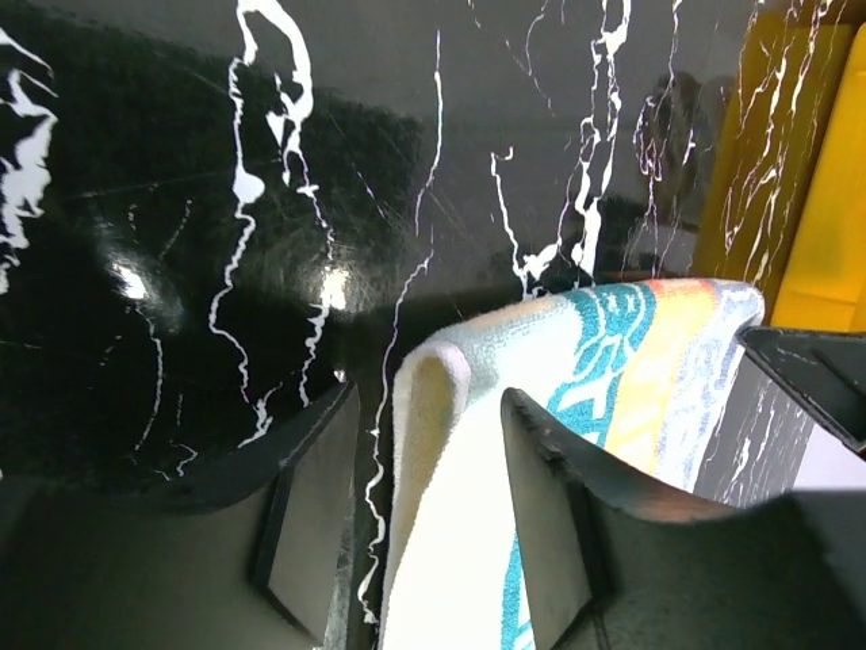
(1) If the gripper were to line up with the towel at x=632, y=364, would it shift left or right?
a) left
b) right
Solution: b)
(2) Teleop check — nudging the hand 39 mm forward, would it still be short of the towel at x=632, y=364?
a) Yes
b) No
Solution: a)
